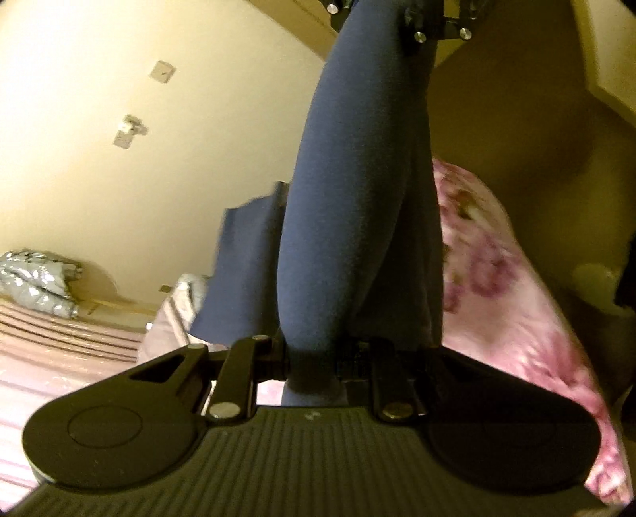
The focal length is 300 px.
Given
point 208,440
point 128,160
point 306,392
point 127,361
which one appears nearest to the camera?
point 208,440

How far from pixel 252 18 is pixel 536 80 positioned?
53.39 inches

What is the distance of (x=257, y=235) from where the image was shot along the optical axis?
550 millimetres

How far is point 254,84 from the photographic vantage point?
1.301 meters

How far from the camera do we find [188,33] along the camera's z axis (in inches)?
37.82

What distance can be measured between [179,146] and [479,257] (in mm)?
1520

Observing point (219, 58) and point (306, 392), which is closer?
point (306, 392)

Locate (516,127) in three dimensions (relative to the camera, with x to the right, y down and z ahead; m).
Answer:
(0.843, -0.537, 0.915)

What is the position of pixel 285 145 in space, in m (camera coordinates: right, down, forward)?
(-0.176, -0.660, 1.650)

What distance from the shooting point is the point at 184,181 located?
1558 millimetres

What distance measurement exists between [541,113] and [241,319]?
133.7cm

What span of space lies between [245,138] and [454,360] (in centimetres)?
165.2

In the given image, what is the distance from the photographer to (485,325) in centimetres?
41.1

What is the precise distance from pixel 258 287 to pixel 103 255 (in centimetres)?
178.0

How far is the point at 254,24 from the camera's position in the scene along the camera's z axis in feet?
3.447

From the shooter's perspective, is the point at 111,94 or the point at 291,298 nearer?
the point at 291,298

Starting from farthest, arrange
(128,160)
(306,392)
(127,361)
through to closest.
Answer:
(127,361), (128,160), (306,392)

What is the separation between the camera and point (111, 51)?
0.841 metres

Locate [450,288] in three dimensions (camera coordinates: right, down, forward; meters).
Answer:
(0.237, 0.058, 0.468)

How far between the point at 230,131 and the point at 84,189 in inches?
37.20

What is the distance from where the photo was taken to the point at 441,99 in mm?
1229

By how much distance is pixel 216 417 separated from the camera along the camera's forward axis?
56 mm

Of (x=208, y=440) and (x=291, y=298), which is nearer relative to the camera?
(x=208, y=440)
